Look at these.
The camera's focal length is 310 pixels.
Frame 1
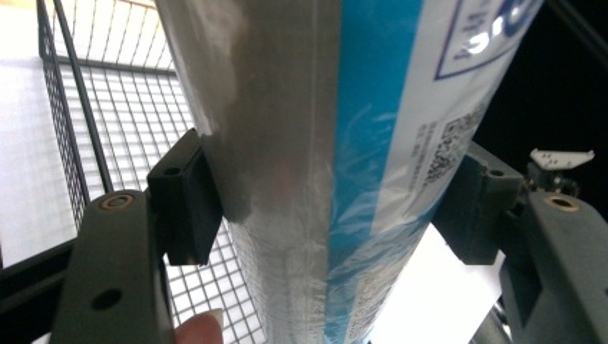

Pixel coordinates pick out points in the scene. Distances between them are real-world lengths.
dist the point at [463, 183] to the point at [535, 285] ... 3.0 cm
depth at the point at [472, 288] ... 50.5 cm
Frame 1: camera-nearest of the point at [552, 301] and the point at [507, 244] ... the point at [552, 301]
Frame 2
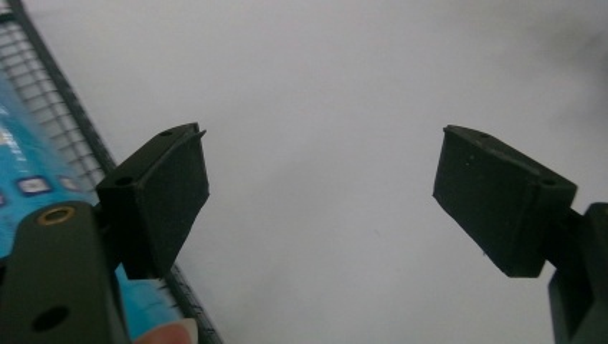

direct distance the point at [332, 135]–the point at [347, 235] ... 8.0 cm
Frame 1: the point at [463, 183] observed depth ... 8.9 cm
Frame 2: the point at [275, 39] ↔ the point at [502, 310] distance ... 27.5 cm
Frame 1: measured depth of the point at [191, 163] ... 8.2 cm
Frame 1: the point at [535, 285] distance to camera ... 7.2 cm
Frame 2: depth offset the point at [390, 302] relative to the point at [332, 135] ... -5.4 cm
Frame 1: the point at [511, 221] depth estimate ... 7.8 cm
